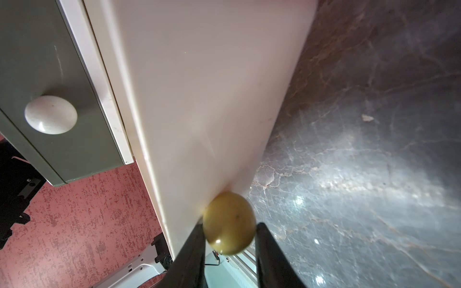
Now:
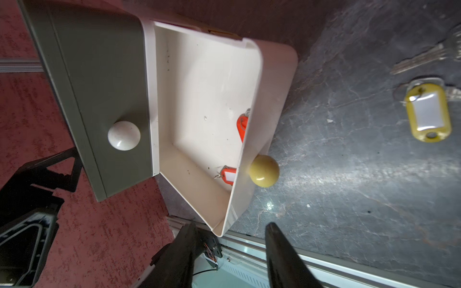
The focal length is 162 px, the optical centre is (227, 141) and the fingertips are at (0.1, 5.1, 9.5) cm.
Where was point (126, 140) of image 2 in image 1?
[49, 121]
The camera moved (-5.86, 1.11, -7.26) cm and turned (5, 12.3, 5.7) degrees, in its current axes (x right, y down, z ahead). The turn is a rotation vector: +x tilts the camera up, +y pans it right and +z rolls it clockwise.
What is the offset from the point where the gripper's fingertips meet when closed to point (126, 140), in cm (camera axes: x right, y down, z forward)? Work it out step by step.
Match in image 1: (49, 121)
Lens distortion: small
With the camera's turn undone = (49, 121) rotated by (-5, -12.3, -5.7) degrees = (-54, 157)
Disparity in x = -54 − 126 = -180 px
Pixels from centre = -54 − 227 = -281 px
Depth = (focal length × move right − pixels from centre × move ahead) / disparity = (162 × (-5.86) − (-281) × (-7.26)) / (-180) = (-949.32 − 2040.06) / (-180) = -2989.38 / (-180) = 16.6 cm
Right of the camera = (x − centre x) × depth / focal length = (126 − 227) × 16.6 / 162 = -10.3 cm
Down from the camera = (y − centre y) × depth / focal length = (140 − 141) × 16.6 / 162 = -0.1 cm
Offset = (right, down, depth) − fingertips = (-10.3, -0.1, 16.6) − (0.1, 5.1, 9.5) = (-10.4, -5.2, 7.1) cm
Between the fingers? no
